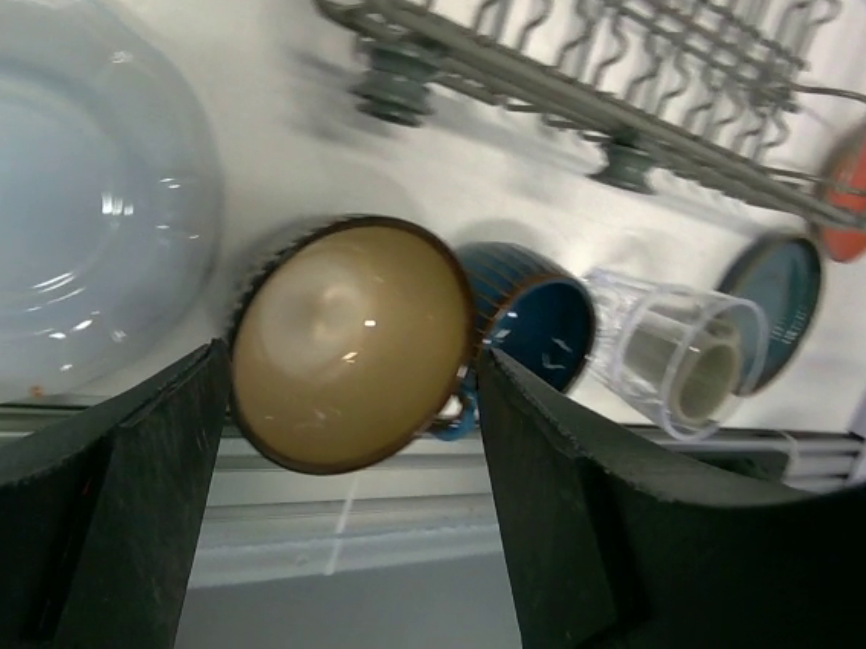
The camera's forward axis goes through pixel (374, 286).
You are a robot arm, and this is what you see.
- hey, could you tell me where the blue mug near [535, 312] is compared to the gripper's fingertips? i'd like x, y, z in centimeters, with the camera's axes being x right, y down, z forward.
= [9.7, -0.3, 19.0]
